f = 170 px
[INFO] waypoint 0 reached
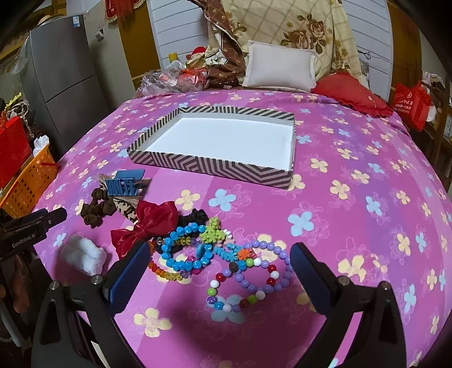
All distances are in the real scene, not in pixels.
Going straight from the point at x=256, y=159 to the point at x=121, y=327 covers 33.2 cm.
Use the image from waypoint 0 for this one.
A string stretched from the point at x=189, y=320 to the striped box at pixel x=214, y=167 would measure 21.6 cm.
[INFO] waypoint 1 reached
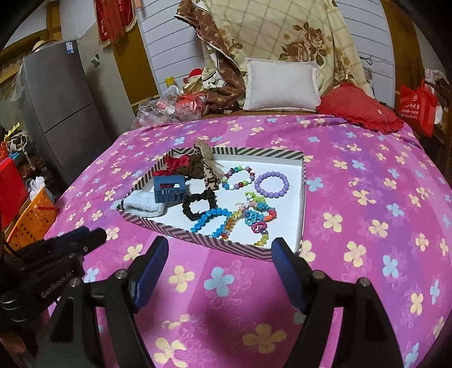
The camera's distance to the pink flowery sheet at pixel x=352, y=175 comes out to 28.0 cm.
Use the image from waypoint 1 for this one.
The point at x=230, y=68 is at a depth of 77.7 cm.
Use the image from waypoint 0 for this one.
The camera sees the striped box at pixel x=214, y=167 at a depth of 27.0 cm.
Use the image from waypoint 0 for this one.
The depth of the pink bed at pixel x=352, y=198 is 21.4 cm.
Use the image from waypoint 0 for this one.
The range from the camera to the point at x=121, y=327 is 13.4 cm.
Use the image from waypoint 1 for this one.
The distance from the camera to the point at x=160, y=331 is 15.8 cm.
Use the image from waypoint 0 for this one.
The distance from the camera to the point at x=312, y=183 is 24.7 cm.
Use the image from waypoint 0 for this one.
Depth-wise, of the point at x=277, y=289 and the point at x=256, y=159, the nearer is the point at x=277, y=289.
